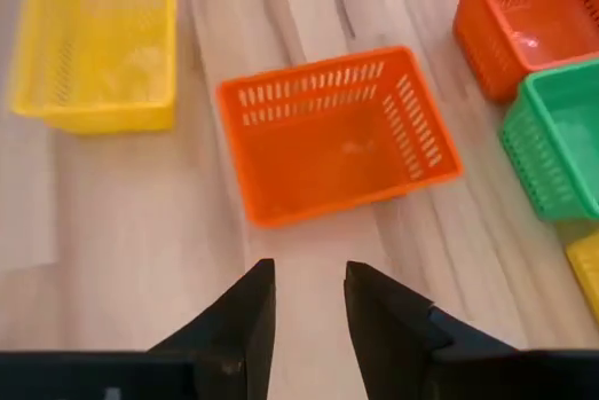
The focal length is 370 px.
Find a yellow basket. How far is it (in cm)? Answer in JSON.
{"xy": [94, 85], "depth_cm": 32.4}
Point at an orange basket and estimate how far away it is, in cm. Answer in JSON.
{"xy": [341, 142], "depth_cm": 32.0}
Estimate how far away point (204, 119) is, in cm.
32.2
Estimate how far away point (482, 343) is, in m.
0.061
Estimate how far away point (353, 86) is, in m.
0.301
